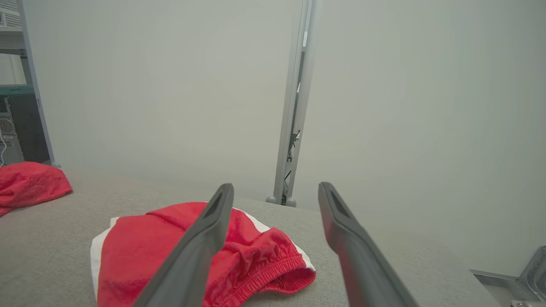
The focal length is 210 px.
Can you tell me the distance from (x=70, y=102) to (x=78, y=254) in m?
0.79

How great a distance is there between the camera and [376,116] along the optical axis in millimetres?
645

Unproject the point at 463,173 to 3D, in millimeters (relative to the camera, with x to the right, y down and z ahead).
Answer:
(607, 8, 648)

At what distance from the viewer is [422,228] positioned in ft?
2.39

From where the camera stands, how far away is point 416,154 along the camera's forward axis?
65.8 centimetres

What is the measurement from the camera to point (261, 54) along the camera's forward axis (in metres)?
0.63

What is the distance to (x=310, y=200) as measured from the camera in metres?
0.77

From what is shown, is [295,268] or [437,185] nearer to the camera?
[295,268]

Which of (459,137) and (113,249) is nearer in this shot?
(113,249)

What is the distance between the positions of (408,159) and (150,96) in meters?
0.88

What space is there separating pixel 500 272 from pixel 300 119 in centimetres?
93.3

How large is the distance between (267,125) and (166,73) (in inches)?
14.50

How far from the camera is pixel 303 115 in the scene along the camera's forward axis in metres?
0.68

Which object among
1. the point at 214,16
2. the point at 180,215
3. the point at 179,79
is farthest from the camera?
the point at 179,79

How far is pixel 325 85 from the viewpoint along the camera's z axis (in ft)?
2.11

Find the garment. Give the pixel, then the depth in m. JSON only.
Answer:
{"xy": [145, 251], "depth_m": 0.224}

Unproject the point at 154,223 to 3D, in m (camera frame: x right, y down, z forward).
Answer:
(-0.148, 0.066, 0.263)

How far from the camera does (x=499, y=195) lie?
64.6 cm
